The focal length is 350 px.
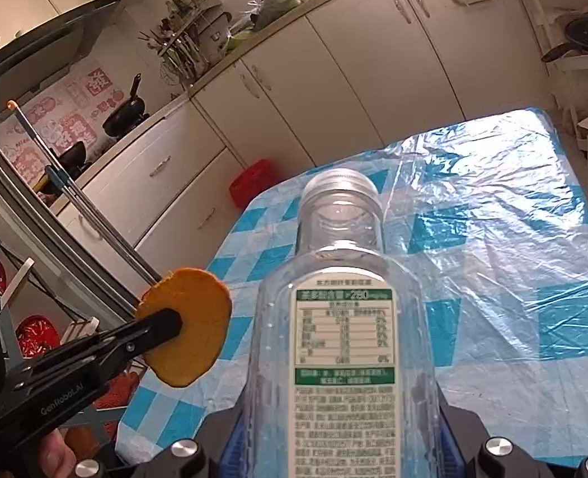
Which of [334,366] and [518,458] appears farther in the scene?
[334,366]

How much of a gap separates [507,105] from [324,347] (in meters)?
1.31

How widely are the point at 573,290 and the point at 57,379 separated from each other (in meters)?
0.29

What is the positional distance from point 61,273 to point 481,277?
2.708 feet

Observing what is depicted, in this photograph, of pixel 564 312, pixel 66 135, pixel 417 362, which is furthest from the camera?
pixel 66 135

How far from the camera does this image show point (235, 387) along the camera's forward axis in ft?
0.96

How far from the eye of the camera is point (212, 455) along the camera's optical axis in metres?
0.07

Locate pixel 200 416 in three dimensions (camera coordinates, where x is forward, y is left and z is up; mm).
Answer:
(291, 96, -165)

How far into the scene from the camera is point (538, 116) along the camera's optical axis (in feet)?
1.09

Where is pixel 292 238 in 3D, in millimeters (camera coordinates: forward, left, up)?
(449, 2, 0)

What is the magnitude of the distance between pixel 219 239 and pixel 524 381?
156.5 cm

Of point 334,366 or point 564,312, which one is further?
point 564,312

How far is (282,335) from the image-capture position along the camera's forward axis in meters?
0.10

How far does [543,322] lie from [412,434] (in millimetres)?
151

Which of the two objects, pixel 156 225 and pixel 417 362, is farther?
pixel 156 225

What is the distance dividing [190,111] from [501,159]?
5.248 ft

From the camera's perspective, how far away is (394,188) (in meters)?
0.39

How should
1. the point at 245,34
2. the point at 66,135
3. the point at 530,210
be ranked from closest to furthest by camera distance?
the point at 530,210, the point at 245,34, the point at 66,135

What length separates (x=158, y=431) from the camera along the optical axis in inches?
12.12

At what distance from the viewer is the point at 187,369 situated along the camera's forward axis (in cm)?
18.9

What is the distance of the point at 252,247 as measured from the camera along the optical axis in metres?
0.50

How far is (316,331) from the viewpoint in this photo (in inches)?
3.68

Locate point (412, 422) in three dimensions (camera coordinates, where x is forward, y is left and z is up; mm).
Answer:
(74, -29, -46)
